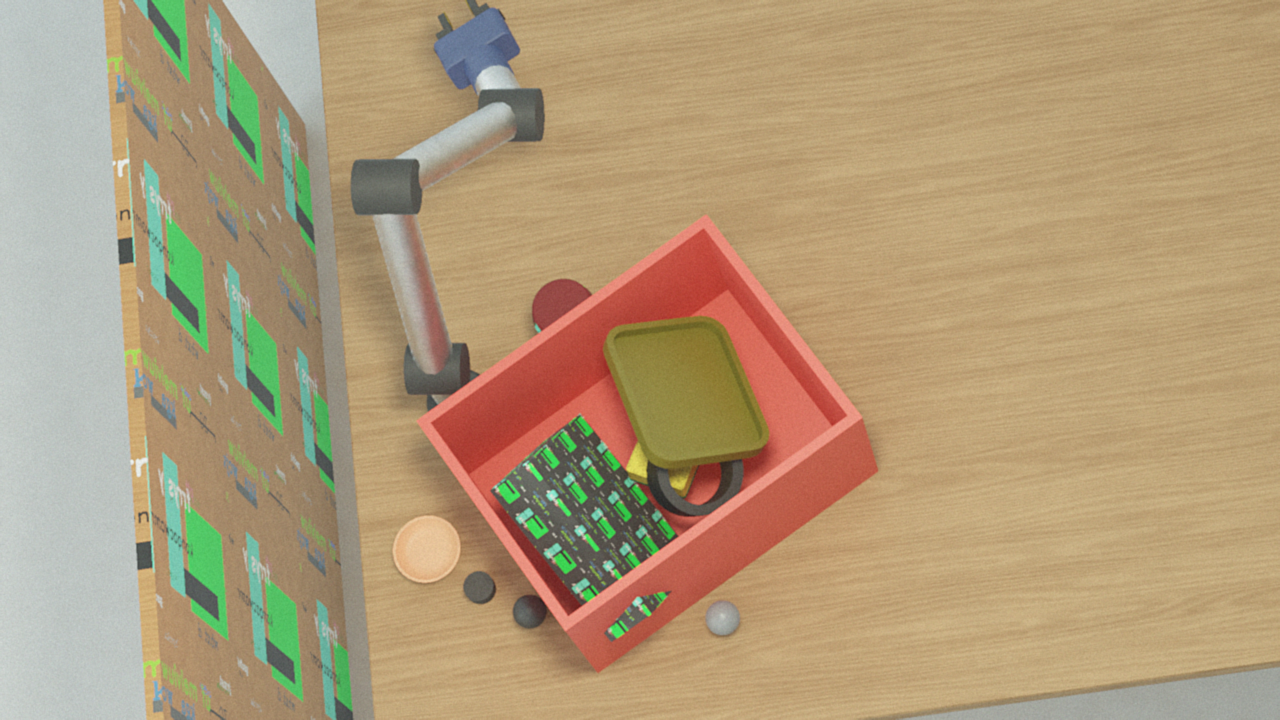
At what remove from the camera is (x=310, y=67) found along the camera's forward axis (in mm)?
5007

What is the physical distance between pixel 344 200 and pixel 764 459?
62.1 centimetres

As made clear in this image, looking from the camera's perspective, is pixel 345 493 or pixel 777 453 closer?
pixel 777 453

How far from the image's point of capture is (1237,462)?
3.73 m

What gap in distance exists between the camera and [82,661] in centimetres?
477.4

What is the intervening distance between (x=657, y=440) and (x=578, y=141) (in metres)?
0.50

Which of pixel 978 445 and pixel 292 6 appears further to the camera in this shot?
pixel 292 6

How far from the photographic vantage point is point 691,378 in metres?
3.70

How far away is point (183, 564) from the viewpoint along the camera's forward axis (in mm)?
3878

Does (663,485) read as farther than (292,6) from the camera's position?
No

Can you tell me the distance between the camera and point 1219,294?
12.452ft

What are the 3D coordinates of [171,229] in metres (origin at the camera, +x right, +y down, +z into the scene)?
(-0.582, -0.162, 4.061)

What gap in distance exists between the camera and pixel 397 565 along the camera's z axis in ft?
12.56

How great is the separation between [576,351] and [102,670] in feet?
4.33

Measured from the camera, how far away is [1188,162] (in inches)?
151.55

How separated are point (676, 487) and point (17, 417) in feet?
5.09

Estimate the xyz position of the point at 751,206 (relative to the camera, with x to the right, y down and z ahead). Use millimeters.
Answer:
(133, -184, 3915)
